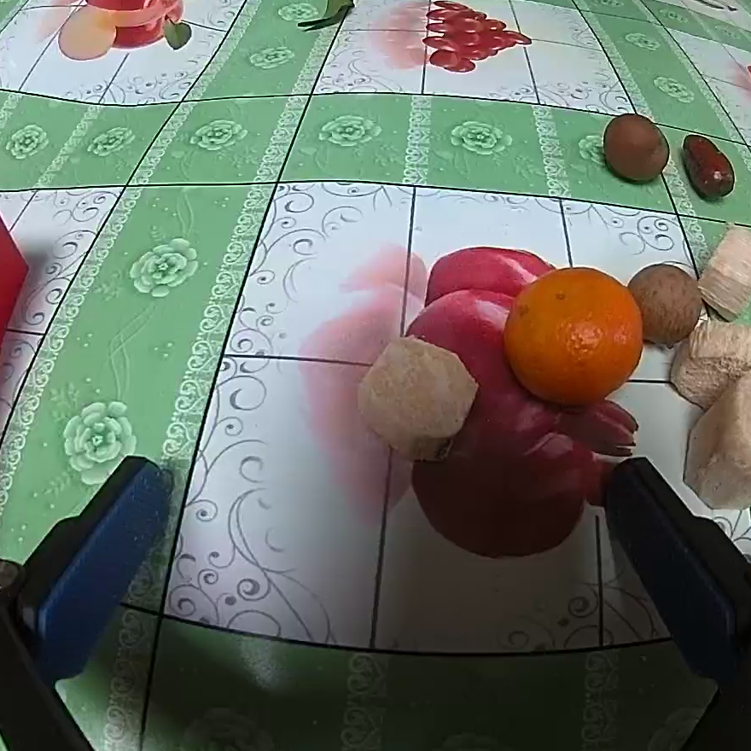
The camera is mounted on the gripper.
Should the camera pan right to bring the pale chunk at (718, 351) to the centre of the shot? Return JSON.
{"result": "yes"}
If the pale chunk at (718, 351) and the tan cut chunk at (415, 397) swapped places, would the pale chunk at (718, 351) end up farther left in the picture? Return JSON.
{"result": "yes"}
